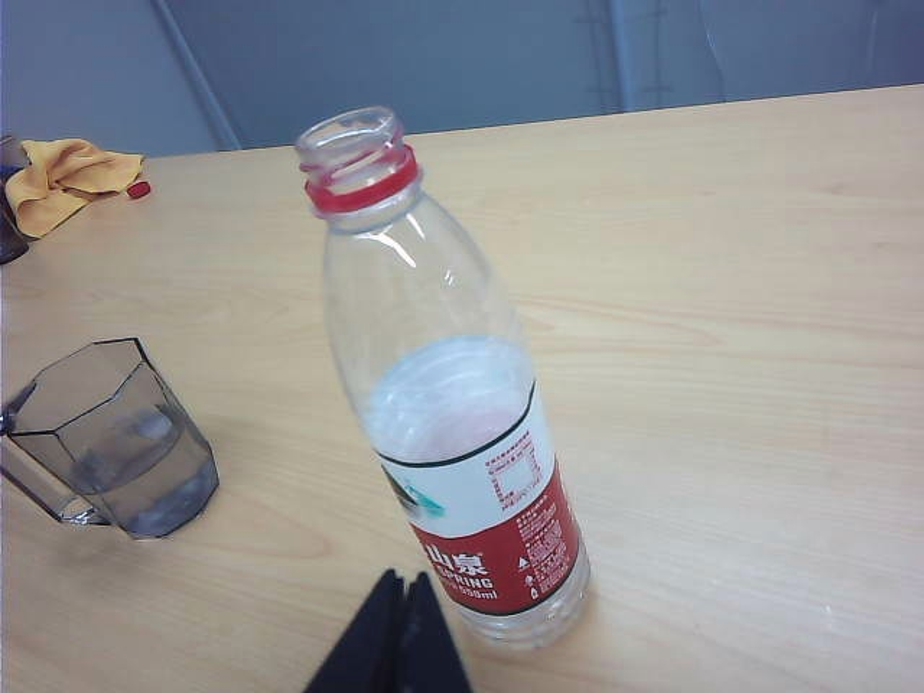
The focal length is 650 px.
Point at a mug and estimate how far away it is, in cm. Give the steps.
Location: (123, 441)
Opposite edges: (43, 368), (161, 538)
Apparent size = √((161 − 43)² + (538 − 368)²) = 207 px
Real size ≈ 12.0 cm
Depth = focal length × real size / apparent size = 650 × 12.0 / 207 = 37.7 cm
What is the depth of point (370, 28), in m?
2.059
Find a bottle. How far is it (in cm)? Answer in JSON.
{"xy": [442, 390], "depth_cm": 19.9}
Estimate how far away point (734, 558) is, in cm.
29.2
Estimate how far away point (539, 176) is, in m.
0.654
